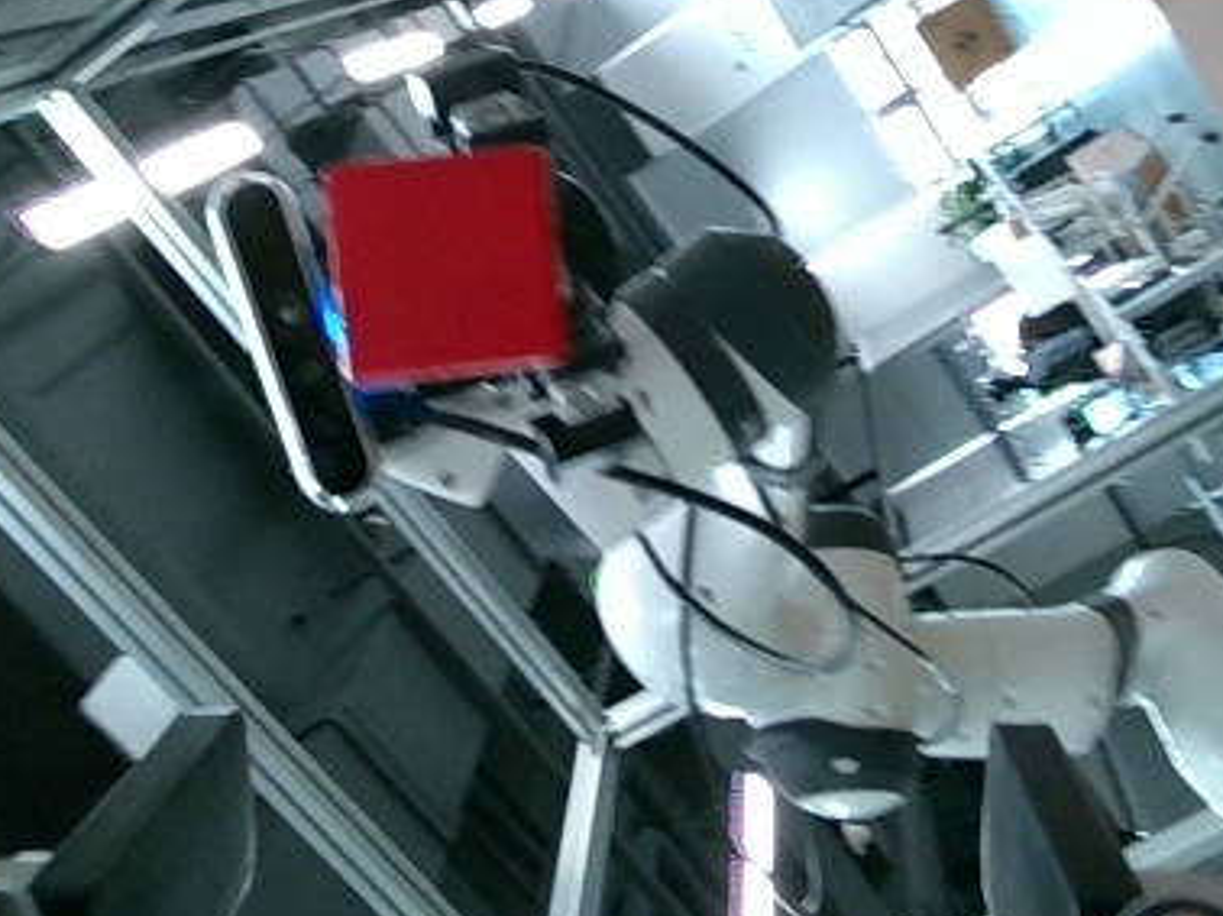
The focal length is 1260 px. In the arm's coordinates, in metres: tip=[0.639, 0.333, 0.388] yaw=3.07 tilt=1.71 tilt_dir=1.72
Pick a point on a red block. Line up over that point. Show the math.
Red block: at (448, 263)
Spot straight below the gripper: right of the image
Offset right in the image ~ -0.037 m
Offset up in the image ~ -0.160 m
Image right, in the arm's axes = (cos(yaw), sin(yaw)) = (cos(3.07), sin(3.07)) = (-0.997, 0.072)
Image up, in the arm's axes = (-sin(yaw), cos(yaw)) = (-0.072, -0.997)
Move = offset right * image right + offset up * image up = -0.037 * (-0.997, 0.072) + (-0.160) * (-0.072, -0.997) = (0.048, 0.157) m
New position = tip + move = (0.639, 0.333) + (0.048, 0.157) = (0.687, 0.490) m
Distance to move = sqrt(0.048**2 + 0.157**2) = 0.164 m
Lined up before the move (within 0.02 m)? 0.164 >= 0.02, so no
